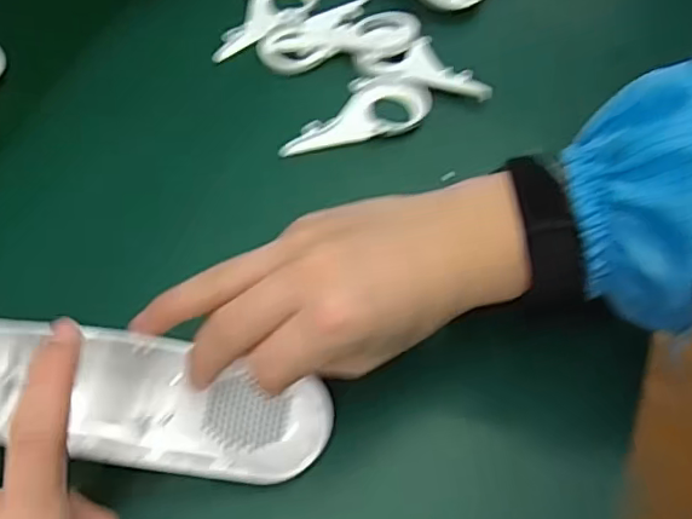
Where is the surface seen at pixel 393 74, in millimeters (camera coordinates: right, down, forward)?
(31, -120, 442)

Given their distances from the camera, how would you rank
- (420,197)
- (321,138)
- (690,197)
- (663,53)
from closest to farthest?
(690,197), (420,197), (321,138), (663,53)

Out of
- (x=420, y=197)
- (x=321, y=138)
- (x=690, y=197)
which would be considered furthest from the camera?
(x=321, y=138)

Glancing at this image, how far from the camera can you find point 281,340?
260mm

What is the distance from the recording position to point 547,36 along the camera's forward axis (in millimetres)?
478

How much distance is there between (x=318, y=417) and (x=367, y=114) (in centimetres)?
20.1

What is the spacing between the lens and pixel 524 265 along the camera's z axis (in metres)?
0.276

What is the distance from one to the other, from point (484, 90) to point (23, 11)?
356 mm

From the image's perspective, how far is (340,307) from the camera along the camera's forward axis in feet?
0.832

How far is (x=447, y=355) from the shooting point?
33.5cm

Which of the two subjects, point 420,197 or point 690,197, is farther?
point 420,197

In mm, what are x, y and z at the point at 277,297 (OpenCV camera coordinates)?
(-27, 15, 263)

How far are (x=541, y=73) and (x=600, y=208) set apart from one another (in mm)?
228

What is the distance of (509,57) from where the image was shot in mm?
470

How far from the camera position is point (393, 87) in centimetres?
43.4

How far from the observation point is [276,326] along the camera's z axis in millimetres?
262

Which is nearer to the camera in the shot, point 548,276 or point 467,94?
point 548,276

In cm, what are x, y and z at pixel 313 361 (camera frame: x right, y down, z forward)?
(-1.2, 3.9, 26.0)

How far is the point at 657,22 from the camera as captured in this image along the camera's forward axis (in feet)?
1.566

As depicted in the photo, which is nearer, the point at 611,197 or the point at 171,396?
the point at 611,197

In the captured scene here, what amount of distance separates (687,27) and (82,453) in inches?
18.07

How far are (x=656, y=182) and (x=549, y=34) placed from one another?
0.864 feet

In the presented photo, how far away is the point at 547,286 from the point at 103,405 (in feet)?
0.694
